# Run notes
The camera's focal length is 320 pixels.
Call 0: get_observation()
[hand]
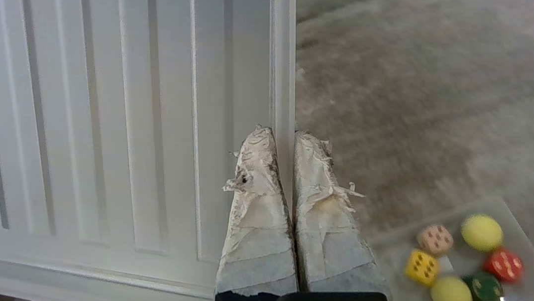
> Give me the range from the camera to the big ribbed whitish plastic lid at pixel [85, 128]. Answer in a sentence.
Relative to the camera, the big ribbed whitish plastic lid at pixel [85, 128] sits at a depth of 20.5 cm.
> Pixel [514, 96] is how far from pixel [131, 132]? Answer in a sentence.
The direct distance between pixel [131, 132] and pixel [514, 96] works out to 89.1 cm.
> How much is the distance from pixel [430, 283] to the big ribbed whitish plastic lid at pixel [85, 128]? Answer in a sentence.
Pixel [430, 283] and the big ribbed whitish plastic lid at pixel [85, 128] sit about 64.8 cm from each other.
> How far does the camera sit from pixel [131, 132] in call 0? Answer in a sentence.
The range from the camera to pixel [131, 132] in call 0 is 19.9 cm.
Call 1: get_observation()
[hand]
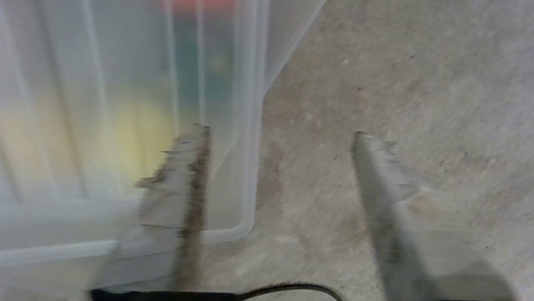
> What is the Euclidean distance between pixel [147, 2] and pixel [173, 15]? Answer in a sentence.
Measured point to point, pixel [147, 2] and pixel [173, 15] are 1.9 cm apart.
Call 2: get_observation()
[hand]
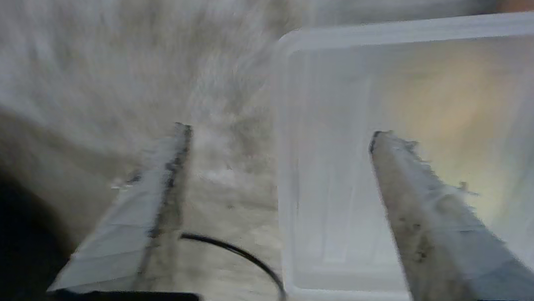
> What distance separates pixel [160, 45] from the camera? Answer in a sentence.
Measured from the camera, pixel [160, 45] is 24.2 cm away.
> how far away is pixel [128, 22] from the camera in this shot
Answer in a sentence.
The range from the camera to pixel [128, 22] is 23.3 cm.
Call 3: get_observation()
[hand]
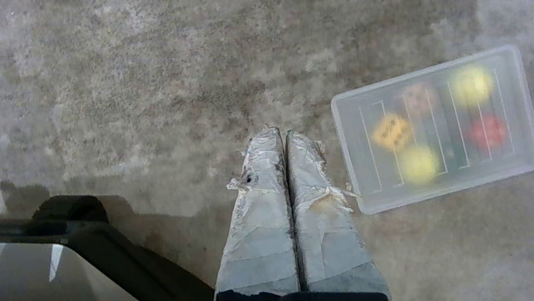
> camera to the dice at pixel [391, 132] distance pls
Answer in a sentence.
In camera coordinates, the dice at pixel [391, 132] has a depth of 50.4 cm.
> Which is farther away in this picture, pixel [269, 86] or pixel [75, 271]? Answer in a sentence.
Between pixel [75, 271] and pixel [269, 86], the one that lies farther from the camera is pixel [269, 86].
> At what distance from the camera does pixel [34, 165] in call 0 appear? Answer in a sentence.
Along the camera's viewing axis, pixel [34, 165] in call 0 is 21.8 cm out.
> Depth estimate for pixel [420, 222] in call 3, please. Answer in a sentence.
The distance between the camera and pixel [420, 222] in call 3 comes out to 57.0 cm.
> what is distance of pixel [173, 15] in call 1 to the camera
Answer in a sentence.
Pixel [173, 15] in call 1 sits 22.5 cm from the camera.
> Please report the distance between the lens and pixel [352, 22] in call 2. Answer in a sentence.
Pixel [352, 22] in call 2 appears at a camera distance of 22.0 cm.
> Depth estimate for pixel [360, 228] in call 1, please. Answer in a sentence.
The z-distance from the camera to pixel [360, 228] in call 1 is 38.3 cm.
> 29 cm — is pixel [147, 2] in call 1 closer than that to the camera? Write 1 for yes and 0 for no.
1
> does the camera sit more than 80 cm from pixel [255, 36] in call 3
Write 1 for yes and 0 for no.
0
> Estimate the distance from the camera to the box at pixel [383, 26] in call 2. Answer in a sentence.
In camera coordinates, the box at pixel [383, 26] in call 2 has a depth of 21.9 cm.
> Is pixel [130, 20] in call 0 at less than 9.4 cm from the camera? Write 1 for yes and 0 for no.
0
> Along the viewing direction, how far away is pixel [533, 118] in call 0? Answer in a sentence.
Pixel [533, 118] in call 0 lies at roughly 74.9 cm from the camera.
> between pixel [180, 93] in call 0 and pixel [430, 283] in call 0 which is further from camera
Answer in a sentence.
Comparing pixel [180, 93] in call 0 with pixel [430, 283] in call 0, the object at greater depth is pixel [430, 283] in call 0.
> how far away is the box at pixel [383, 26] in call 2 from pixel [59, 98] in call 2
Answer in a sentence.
From pixel [59, 98] in call 2 to the box at pixel [383, 26] in call 2 it is 27.3 cm.
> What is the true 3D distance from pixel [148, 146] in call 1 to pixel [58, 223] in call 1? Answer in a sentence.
As the crow flies, pixel [148, 146] in call 1 to pixel [58, 223] in call 1 is 11.0 cm.
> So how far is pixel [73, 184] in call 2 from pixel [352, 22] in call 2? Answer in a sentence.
The vector from pixel [73, 184] in call 2 to pixel [352, 22] in call 2 has a length of 33.1 cm.
